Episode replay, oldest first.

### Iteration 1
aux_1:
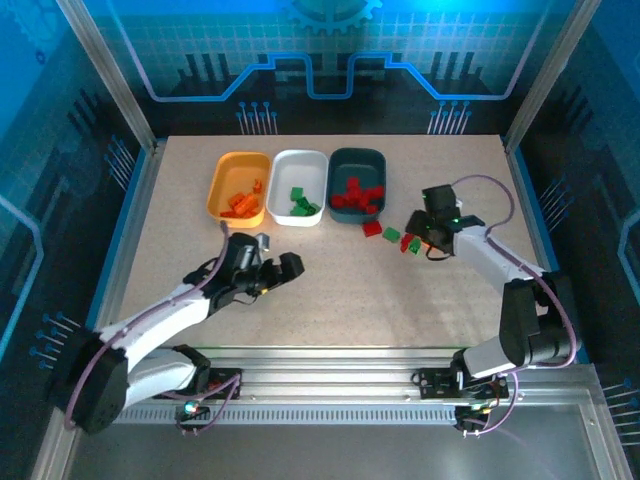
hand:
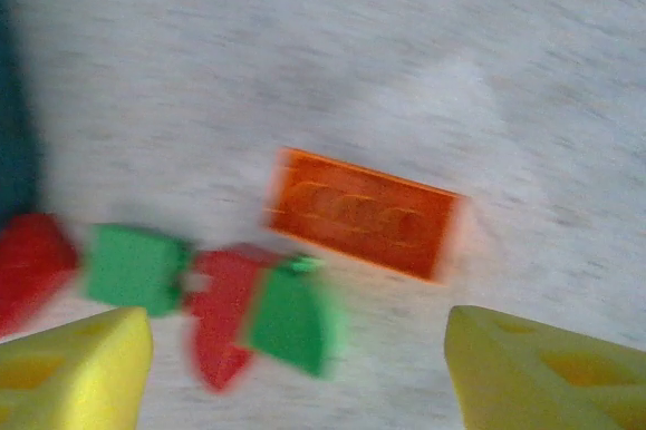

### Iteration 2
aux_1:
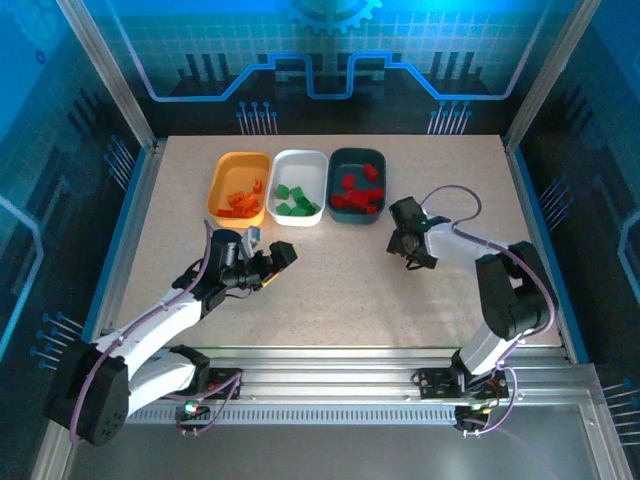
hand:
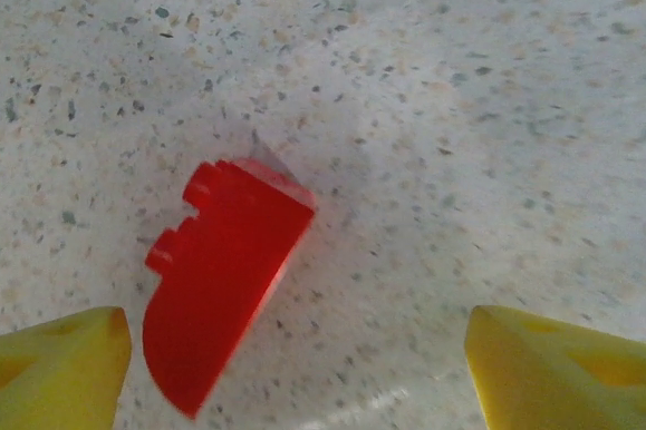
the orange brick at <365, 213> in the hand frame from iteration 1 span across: 3.1 centimeters.
